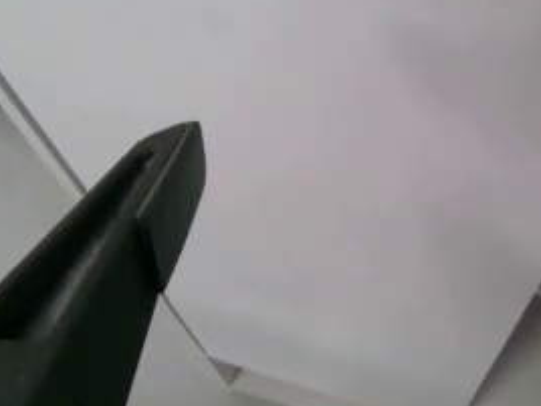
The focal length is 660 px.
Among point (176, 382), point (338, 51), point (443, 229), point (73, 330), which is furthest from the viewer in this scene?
point (176, 382)

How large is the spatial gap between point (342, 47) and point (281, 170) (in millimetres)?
100

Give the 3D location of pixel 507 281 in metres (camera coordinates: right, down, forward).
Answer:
(0.126, 0.042, 0.335)

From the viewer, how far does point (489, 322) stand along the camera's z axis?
15.29 inches

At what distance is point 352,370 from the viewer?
585mm

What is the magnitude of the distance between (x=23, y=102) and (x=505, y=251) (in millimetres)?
241

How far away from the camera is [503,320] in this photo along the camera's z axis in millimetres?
379

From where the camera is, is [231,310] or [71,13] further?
[231,310]

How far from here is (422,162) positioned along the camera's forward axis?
265 mm

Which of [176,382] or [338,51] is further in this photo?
[176,382]

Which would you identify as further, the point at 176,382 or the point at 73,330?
the point at 176,382

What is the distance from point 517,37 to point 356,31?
5.3cm

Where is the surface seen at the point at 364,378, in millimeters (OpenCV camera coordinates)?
(87, 159, 600)

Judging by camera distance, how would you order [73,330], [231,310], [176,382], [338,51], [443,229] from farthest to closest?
[176,382], [231,310], [443,229], [338,51], [73,330]

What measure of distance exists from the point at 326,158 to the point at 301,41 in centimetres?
7.3

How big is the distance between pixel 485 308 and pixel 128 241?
31.4 centimetres

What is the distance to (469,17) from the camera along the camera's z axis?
0.615 feet

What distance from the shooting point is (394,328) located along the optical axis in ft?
1.488

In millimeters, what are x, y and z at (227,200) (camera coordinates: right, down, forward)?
(-21, -2, 362)

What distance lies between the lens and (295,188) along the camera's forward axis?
1.061 feet

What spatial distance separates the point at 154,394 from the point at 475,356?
20.93 inches

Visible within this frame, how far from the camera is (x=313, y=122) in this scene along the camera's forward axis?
0.267m

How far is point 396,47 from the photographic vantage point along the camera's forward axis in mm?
211
